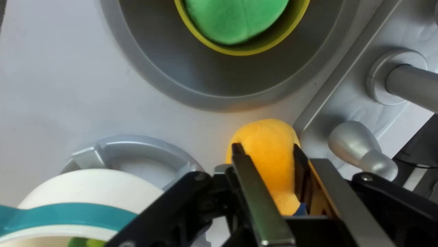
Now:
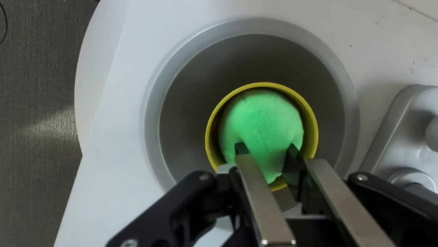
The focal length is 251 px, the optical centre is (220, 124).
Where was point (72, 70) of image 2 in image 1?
out of view
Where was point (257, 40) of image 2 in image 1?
out of view
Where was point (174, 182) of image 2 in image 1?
[133, 39]
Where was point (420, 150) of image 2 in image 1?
[423, 28]
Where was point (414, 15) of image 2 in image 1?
out of view
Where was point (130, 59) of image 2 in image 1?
out of view
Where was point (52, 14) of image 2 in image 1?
out of view
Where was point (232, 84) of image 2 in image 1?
out of view
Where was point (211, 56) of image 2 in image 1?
out of view
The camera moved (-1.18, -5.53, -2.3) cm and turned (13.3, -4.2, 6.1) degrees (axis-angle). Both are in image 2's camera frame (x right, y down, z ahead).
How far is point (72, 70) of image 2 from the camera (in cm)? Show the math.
Same point in image 1: out of view, so can't triangulate
Depth by eye: about 132.1 cm
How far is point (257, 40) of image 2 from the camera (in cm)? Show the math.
Same point in image 1: out of view, so can't triangulate
Depth by eye: about 17.8 cm
